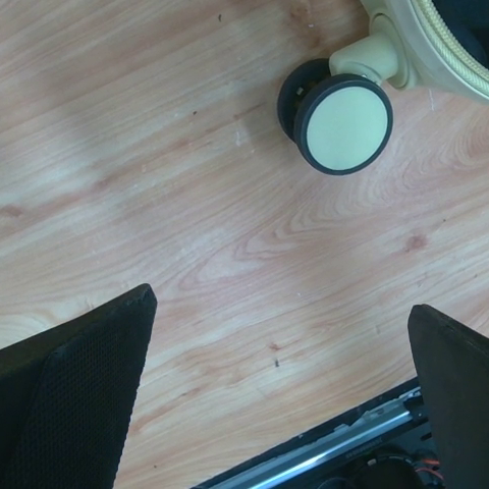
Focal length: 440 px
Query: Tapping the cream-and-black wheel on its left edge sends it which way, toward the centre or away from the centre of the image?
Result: away from the centre
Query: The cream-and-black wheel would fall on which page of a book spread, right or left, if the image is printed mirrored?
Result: left
